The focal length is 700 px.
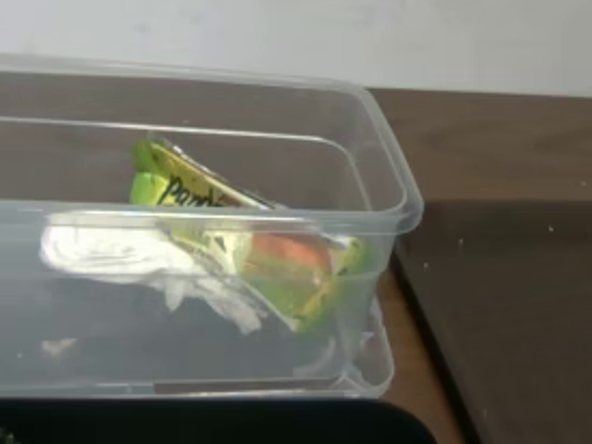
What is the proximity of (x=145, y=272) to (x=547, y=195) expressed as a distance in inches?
13.25

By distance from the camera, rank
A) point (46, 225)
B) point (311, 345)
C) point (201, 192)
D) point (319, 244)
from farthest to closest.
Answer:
point (201, 192) > point (311, 345) > point (319, 244) > point (46, 225)

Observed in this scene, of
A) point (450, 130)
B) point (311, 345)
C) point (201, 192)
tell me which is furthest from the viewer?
point (450, 130)

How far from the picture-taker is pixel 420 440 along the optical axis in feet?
0.847

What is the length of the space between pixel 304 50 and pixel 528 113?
0.693 feet

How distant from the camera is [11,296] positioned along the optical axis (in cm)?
27.0

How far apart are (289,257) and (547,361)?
0.529ft

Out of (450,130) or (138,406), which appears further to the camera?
(450,130)

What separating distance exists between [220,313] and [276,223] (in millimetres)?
55

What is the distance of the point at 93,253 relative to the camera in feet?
0.859

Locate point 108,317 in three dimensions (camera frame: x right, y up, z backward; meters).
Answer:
(-0.074, -0.038, -0.284)

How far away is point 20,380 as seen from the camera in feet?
0.965

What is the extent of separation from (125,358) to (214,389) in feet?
0.132

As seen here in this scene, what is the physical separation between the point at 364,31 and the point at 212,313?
1.260ft

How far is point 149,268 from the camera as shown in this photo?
0.888 feet

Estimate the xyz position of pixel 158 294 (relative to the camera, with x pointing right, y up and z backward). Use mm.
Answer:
(-54, -28, -280)

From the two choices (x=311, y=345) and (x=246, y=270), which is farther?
(x=311, y=345)

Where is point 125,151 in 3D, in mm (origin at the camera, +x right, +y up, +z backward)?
(-87, 36, -366)

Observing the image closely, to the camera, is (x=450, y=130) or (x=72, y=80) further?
(x=450, y=130)

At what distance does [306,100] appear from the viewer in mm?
358

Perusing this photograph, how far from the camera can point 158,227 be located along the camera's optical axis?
0.843 feet

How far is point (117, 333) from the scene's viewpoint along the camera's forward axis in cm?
28.9

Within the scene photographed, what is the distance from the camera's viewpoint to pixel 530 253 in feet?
1.418
